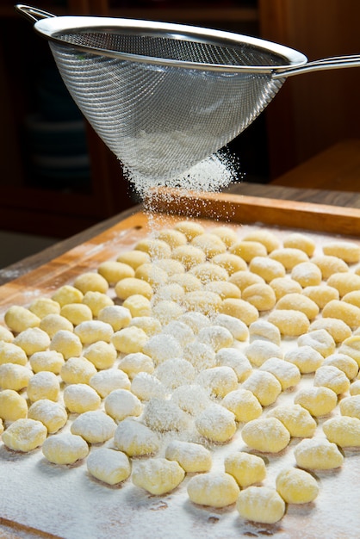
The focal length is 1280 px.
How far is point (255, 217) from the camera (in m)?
0.976
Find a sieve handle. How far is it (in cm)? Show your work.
Location: (33, 13)
Edges: (15, 8), (55, 15)
Apparent size = √((55 − 15)² + (15 − 8)²) = 41 px
Physical size ≈ 2.4 cm
Distance from the camera = focal length × physical size / apparent size = 1280 × 2.4 / 41 = 74.9 cm
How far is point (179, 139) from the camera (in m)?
0.760
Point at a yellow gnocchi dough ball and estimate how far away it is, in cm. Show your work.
Location: (213, 489)
Edges: (187, 488), (239, 490)
Apparent size = √((239 − 187)² + (490 − 488)²) = 52 px
Physical size ≈ 2.7 cm
Distance from the camera = focal length × physical size / apparent size = 1280 × 2.7 / 52 = 66.5 cm
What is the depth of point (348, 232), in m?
0.939
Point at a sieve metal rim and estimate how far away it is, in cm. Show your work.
Location: (166, 31)
Edges: (34, 23), (306, 59)
Apparent size = √((306 − 34)² + (59 − 23)²) = 274 px
Physical size ≈ 16.4 cm
Distance from the camera = focal length × physical size / apparent size = 1280 × 16.4 / 274 = 76.6 cm
